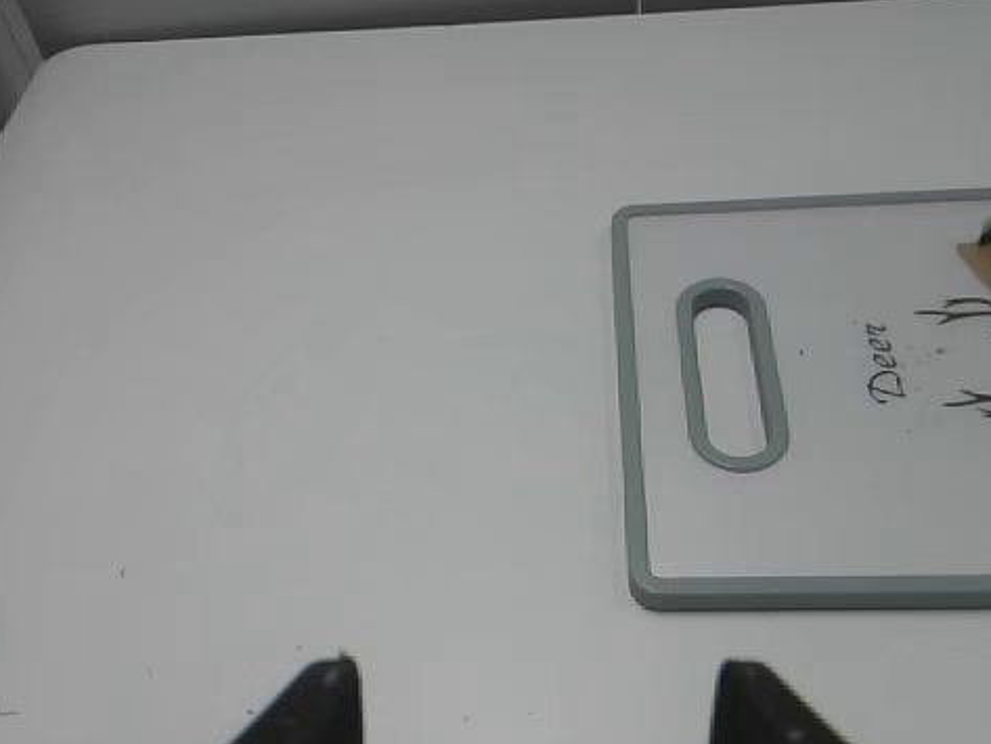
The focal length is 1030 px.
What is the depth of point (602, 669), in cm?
36.5
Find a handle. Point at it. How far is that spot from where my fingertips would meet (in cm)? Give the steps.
Where the fingertips would meet: pixel (535, 742), depth ~ 12.0 cm
Handle: pixel (717, 294), depth ~ 47.3 cm
Forward = object depth - fingertip depth = 47.3 - 12.0 = 35.3 cm
Right of the fingertips ~ 9.0 cm
Down from the fingertips ~ -11.0 cm
Distance = sqrt(forward**2 + right**2 + down**2) = sqrt(35.3**2 + 9.0**2 + (-11.0)**2) = 38.1 cm
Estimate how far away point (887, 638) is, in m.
0.363
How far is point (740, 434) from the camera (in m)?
0.423
